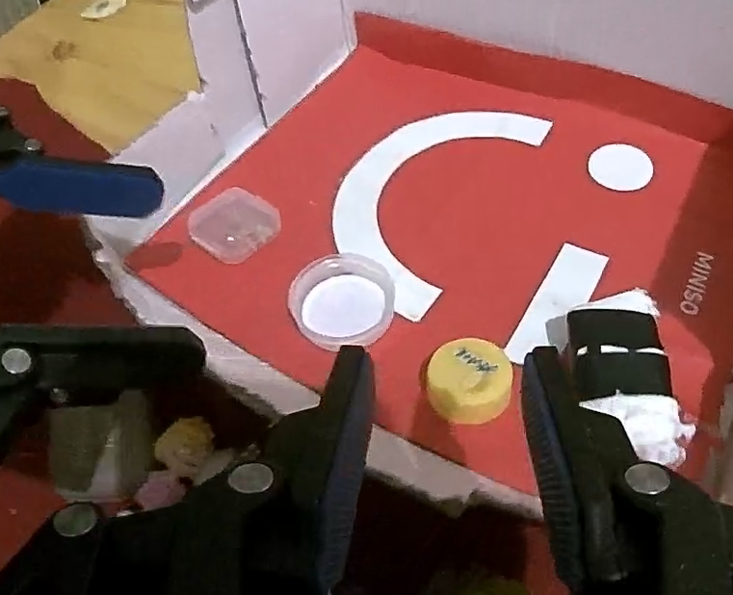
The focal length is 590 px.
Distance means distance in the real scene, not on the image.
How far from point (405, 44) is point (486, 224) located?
137mm

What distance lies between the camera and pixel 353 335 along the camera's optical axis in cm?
22.7

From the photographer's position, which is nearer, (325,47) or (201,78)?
(201,78)

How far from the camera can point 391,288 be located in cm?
23.6

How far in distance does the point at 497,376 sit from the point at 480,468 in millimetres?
32

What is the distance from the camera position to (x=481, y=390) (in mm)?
196

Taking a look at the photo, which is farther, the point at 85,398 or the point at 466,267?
the point at 466,267

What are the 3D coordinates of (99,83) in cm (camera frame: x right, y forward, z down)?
(-20.7, 40.0, -15.3)

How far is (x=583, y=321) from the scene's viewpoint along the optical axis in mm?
197

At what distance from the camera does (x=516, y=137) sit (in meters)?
0.289

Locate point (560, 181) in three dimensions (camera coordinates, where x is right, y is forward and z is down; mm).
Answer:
(91, 269, -54)

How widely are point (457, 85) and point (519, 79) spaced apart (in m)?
0.037

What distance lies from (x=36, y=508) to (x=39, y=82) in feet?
1.187

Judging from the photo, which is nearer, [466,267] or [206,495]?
[206,495]

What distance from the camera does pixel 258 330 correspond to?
0.785ft

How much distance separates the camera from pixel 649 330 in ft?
0.618

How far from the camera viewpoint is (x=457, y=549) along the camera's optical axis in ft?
0.606

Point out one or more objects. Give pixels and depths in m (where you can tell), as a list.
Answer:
- clear round lid (343, 300)
- black-and-white wrapped roll (627, 371): 0.178 m
- small blonde doll (184, 448): 0.202 m
- red floor (641, 100): 0.266 m
- small clear square case (234, 223)
- yellow cap (470, 377): 0.200 m
